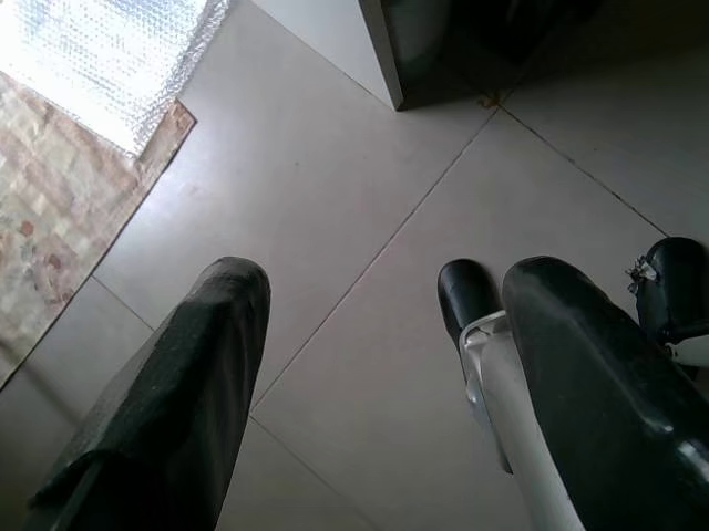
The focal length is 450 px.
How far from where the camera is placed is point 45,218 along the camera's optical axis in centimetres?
72.4

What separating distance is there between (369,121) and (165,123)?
306mm

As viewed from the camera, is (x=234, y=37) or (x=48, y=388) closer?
(x=234, y=37)

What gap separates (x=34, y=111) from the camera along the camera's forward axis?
705mm

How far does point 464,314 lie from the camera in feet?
1.908

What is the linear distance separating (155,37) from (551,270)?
2.422 feet

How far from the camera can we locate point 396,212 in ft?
2.092

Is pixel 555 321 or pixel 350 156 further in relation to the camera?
pixel 350 156

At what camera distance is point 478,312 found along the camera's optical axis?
22.74 inches

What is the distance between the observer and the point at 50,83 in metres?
0.694

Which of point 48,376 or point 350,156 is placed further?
point 48,376

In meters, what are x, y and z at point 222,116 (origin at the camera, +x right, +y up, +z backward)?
(-0.199, 0.217, -0.659)

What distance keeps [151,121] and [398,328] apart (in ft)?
1.573

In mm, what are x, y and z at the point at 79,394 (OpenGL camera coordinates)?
(-462, -215, -743)

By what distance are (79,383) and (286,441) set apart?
362 mm

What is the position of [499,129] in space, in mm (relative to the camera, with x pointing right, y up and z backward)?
(189, 181, -605)

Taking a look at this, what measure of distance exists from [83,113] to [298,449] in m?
0.614

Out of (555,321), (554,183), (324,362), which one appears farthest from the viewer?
(324,362)

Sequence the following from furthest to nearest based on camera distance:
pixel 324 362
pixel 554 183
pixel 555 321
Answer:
pixel 324 362 > pixel 554 183 > pixel 555 321

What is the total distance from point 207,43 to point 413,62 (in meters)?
0.313

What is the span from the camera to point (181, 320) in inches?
2.76

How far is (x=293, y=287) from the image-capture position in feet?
2.200

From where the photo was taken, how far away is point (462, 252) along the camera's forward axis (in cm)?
62.8
